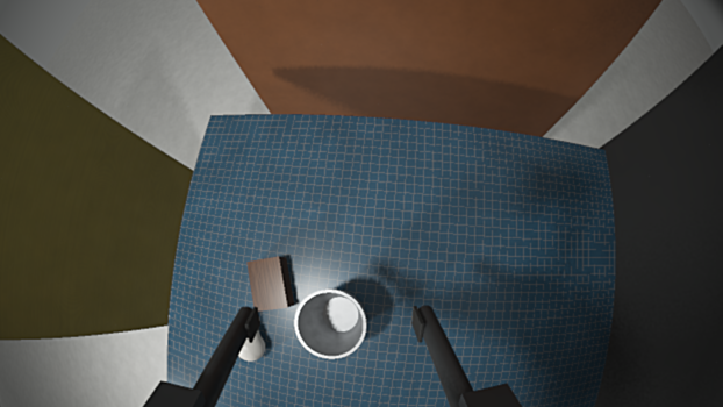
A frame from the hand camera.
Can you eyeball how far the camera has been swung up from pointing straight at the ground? 14°
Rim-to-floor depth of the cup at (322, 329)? 8 cm
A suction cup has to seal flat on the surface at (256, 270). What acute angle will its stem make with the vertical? 0°
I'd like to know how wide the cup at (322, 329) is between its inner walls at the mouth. 7 cm
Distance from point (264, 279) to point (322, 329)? 10 cm
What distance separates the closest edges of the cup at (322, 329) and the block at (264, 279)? 3 cm
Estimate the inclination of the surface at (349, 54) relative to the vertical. 0°
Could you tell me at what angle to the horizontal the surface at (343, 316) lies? 0°
